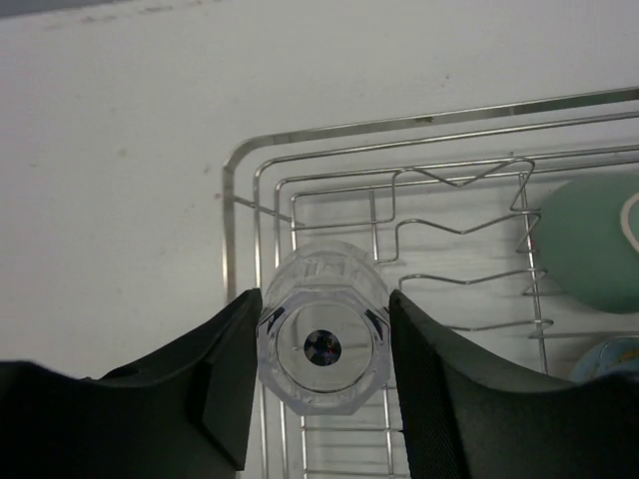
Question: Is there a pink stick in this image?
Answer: No

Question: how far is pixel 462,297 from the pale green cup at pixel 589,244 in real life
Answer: ~99 mm

